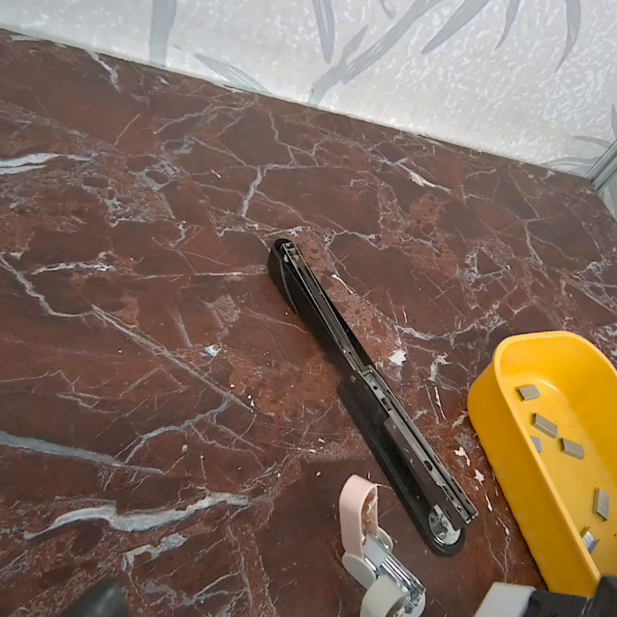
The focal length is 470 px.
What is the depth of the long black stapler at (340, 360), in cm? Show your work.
Physical size ≈ 28.1 cm
Opposite edges: (270, 255), (463, 544)
Apparent size = √((463 − 270)² + (544 − 255)²) = 348 px
Depth = focal length × physical size ÷ apparent size = 470 × 28.1 ÷ 348 = 38.0 cm
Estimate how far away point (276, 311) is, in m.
0.421
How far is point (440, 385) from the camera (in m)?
0.455
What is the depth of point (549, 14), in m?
0.667
